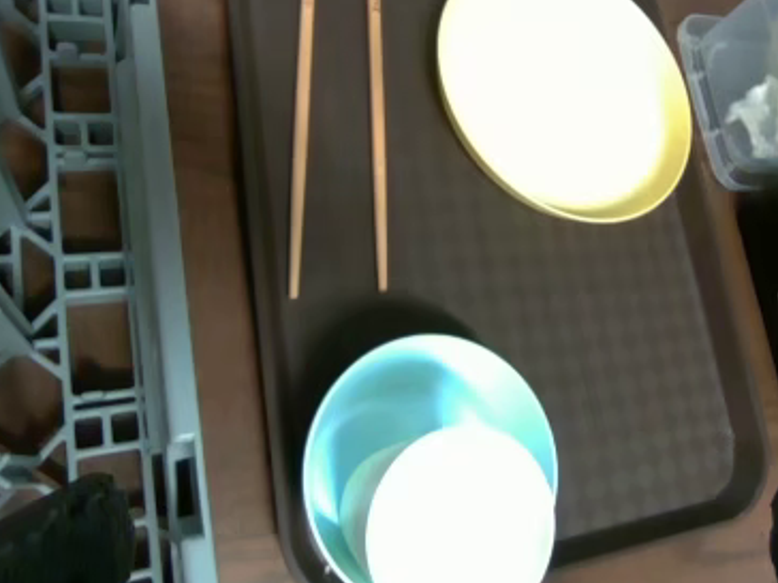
* **fingertip distance (the white cup @ x=449, y=530):** 171 mm
